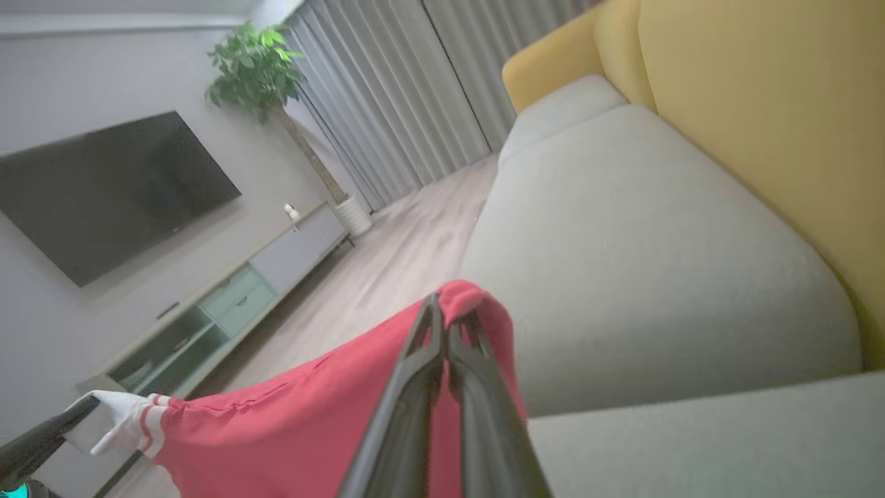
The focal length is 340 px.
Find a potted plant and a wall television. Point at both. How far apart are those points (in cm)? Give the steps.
Potted plant: pixel (255, 66), depth ≈ 275.4 cm
Wall television: pixel (110, 194), depth ≈ 190.3 cm
Gap in the image plane ≈ 131.9 cm
Depth gap = 275.4 - 190.3 = 85.1 cm
Total distance = √(gap in the image plane² + depth gap²) = √(131.9² + 85.1²) = 157.0 cm
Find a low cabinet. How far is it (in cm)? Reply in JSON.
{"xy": [227, 304], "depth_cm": 209.9}
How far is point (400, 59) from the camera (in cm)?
327.4
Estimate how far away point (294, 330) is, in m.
2.194
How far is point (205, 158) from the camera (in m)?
2.477
